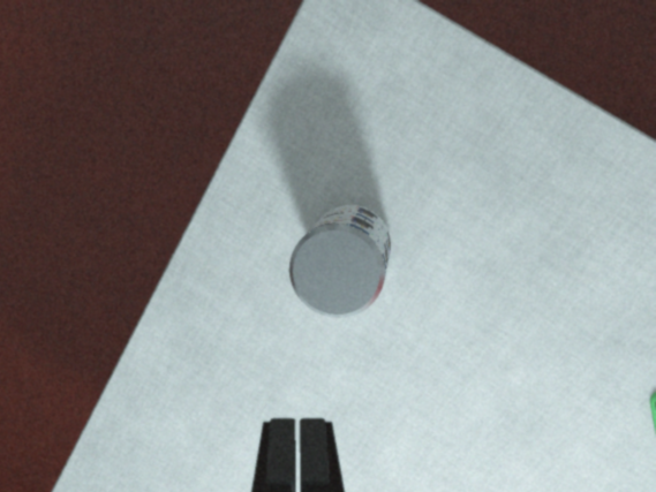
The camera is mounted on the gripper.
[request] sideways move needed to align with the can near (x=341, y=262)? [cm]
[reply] 3.5 to the right
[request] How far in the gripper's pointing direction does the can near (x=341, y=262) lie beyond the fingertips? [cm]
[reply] 28.0
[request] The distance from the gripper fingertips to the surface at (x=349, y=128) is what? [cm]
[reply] 41.0
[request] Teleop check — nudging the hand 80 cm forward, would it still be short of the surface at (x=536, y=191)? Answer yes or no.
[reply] no
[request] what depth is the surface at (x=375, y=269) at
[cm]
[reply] 43.6
